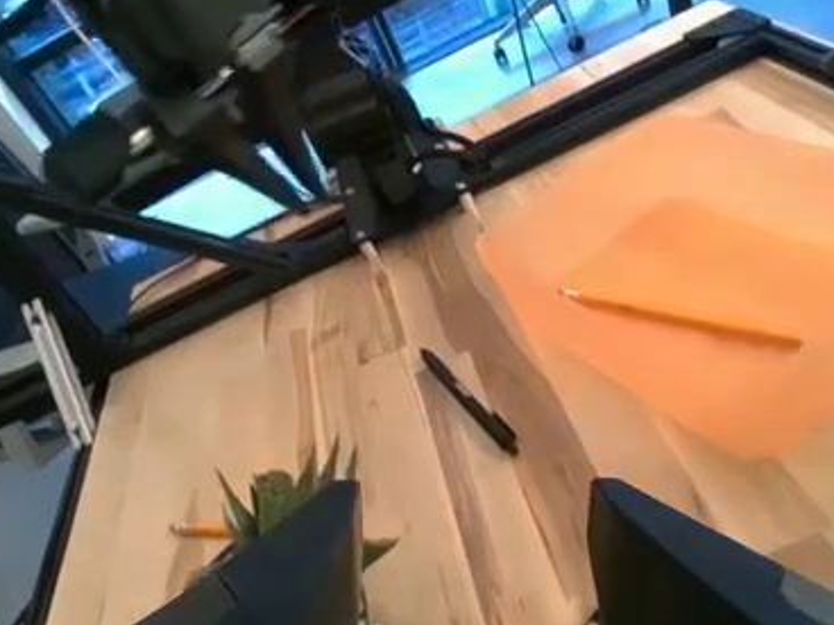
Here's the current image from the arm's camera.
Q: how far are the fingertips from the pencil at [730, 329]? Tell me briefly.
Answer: 39.4 cm in a straight line.
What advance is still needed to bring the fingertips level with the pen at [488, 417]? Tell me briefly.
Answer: 34.9 cm more.
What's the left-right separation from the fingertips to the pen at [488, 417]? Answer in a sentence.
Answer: That's 3.6 cm to the right.
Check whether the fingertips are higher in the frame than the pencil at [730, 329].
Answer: No.
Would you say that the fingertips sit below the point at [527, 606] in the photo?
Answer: No.
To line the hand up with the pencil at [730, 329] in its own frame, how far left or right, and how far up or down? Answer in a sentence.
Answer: Shift 18.3 cm to the right and 7.2 cm down.
